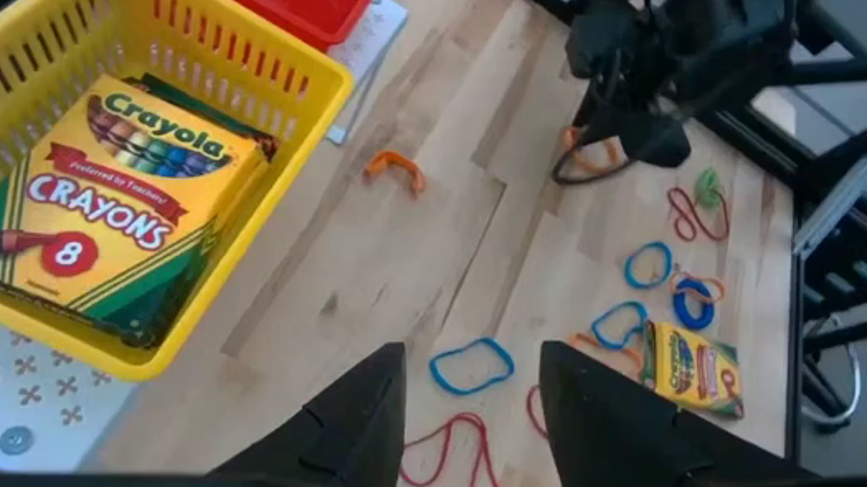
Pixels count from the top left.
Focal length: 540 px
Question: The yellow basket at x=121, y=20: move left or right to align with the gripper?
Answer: right

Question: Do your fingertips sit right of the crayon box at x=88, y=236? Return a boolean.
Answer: true

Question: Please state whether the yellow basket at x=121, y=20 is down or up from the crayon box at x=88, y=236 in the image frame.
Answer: up

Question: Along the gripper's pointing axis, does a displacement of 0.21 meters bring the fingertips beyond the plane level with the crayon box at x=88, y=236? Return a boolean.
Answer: true

